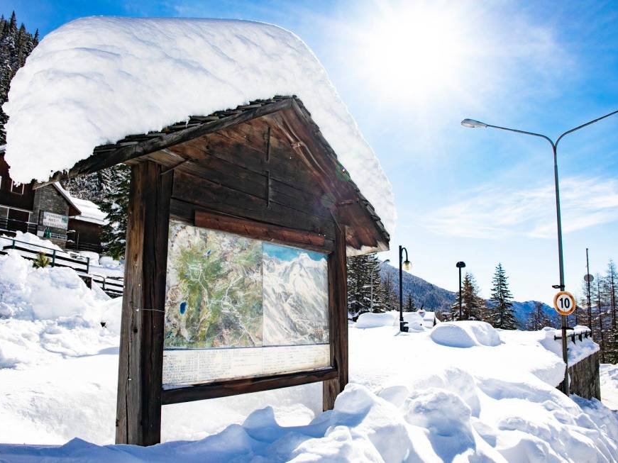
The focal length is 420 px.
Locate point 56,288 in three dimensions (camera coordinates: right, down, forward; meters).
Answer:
(-8.55, 1.92, 14.32)

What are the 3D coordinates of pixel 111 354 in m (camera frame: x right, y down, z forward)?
(-4.51, 2.82, 9.66)

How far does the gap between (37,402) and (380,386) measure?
512cm

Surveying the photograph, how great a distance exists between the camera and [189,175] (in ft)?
13.8

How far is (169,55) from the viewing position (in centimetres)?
410

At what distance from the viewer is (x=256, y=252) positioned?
481cm

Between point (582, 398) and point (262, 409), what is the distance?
46.0 ft

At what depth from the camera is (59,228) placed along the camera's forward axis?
37620 mm

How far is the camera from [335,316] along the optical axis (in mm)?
5661

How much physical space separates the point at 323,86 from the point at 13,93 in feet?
14.7

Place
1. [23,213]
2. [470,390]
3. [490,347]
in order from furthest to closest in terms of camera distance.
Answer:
1. [23,213]
2. [490,347]
3. [470,390]

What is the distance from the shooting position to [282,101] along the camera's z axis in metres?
4.94

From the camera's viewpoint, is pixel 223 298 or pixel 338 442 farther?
pixel 223 298

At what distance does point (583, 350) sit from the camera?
16522 millimetres

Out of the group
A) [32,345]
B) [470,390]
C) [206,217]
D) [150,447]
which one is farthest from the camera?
[32,345]

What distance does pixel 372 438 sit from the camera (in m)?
3.93

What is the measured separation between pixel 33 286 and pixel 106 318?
2.79 meters

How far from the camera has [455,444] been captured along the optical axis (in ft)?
14.5

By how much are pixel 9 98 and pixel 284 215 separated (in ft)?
9.60

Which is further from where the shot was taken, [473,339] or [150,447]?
[473,339]

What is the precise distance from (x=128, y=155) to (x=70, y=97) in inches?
25.7

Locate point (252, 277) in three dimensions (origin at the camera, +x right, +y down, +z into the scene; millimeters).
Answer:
(-631, 513, 4690)

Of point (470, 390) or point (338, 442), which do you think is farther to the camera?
point (470, 390)
